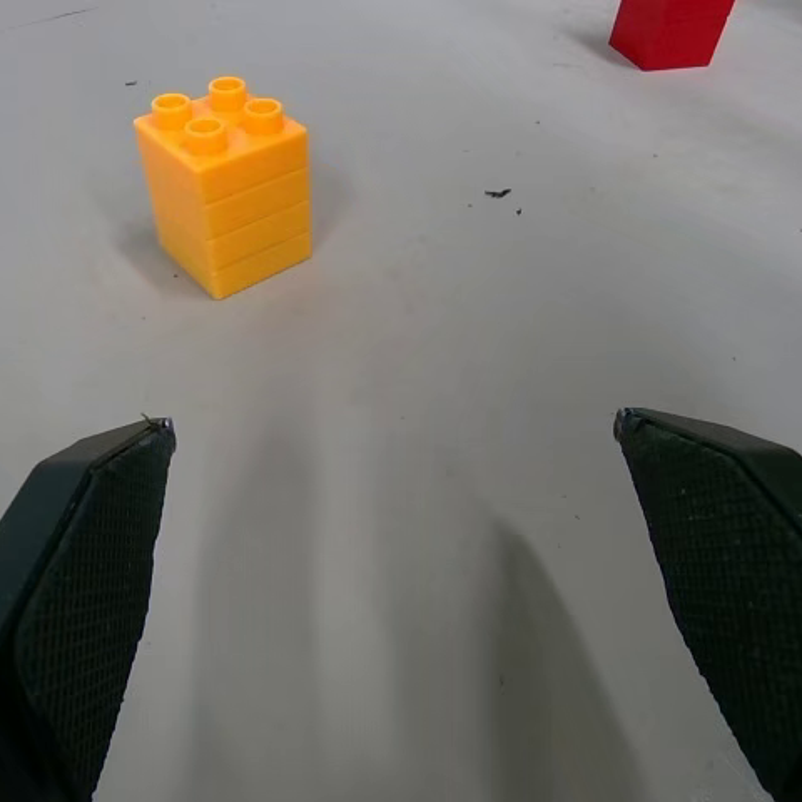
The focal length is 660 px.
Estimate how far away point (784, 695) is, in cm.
6.4
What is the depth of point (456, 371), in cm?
16.1
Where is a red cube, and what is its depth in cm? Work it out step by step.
Pixel: (664, 34)
Opposite edges: (612, 35), (720, 35)
Size in the image = 720 − 612 = 108 px
True size ≈ 4.3 cm
Depth = focal length × true size ÷ size in the image = 660 × 4.3 ÷ 108 = 26.3 cm
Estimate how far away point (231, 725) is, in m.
0.106
